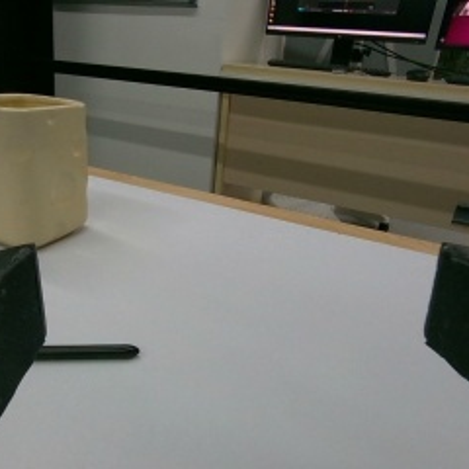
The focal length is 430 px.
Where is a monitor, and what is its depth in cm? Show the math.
Pixel: (344, 20)
Edges: (270, 34), (428, 34)
Span in pixels = 428 − 270 = 158 px
Real span ≈ 58.0 cm
Depth = focal length × real span ÷ span in pixels = 430 × 58.0 ÷ 158 = 157.8 cm
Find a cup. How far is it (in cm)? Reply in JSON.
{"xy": [16, 131], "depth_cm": 28.9}
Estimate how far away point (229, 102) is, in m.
1.486
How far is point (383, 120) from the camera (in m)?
1.283
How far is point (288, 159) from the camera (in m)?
1.469
